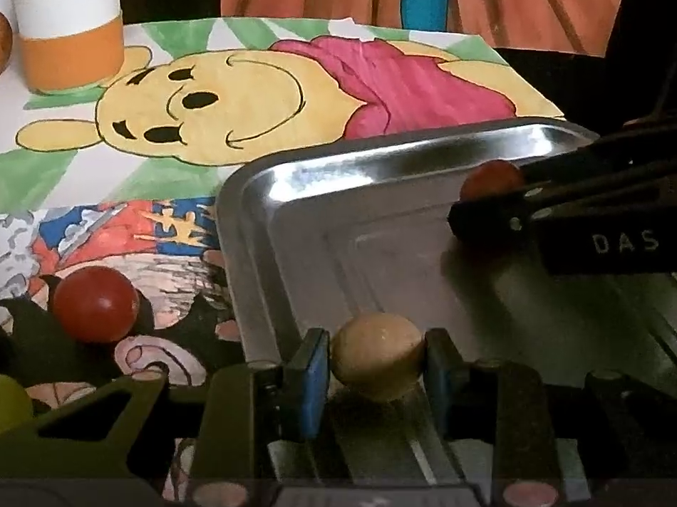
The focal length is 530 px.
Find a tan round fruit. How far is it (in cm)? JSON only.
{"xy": [376, 357], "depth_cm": 14.3}
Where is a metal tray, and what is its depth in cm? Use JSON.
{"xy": [300, 206], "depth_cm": 23.9}
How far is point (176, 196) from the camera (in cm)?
24.1
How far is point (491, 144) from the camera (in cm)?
27.4
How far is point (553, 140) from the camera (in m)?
0.28
